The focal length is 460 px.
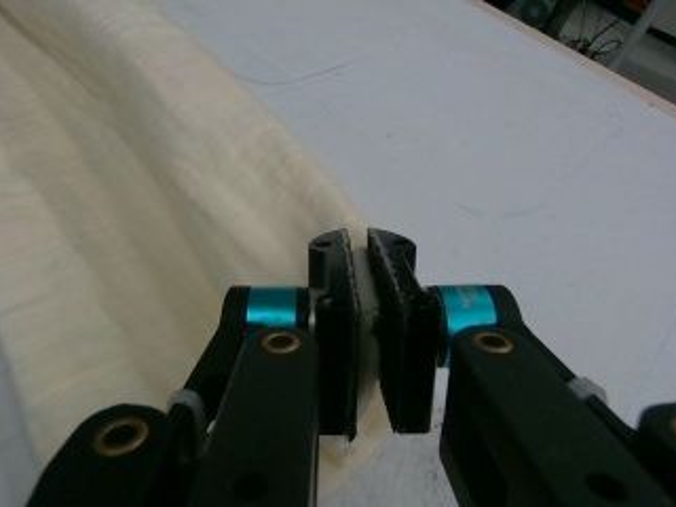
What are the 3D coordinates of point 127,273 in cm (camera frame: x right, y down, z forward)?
(-7.2, 0.7, 15.2)

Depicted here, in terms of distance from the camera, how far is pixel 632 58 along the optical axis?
2099 millimetres

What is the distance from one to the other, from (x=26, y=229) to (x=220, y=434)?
0.144 meters

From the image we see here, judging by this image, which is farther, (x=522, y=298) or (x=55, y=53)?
(x=55, y=53)

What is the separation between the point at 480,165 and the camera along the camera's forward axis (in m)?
0.233

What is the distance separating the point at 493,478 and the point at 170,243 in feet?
0.434

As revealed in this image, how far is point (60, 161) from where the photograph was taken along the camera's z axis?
0.579 feet

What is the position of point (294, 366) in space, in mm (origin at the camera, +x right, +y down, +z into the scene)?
(-6, 15, 63)

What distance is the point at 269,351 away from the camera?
66 millimetres

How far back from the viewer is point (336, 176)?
0.205 metres

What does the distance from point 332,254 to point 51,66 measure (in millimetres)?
196

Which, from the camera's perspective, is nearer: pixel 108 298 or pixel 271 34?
pixel 108 298

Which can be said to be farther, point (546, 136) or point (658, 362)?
point (546, 136)

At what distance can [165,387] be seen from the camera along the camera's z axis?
0.433ft

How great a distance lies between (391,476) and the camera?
5.17 inches

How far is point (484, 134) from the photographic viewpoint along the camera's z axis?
0.251 m

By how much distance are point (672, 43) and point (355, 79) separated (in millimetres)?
2679

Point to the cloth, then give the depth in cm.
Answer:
[77, 191], 16.9 cm
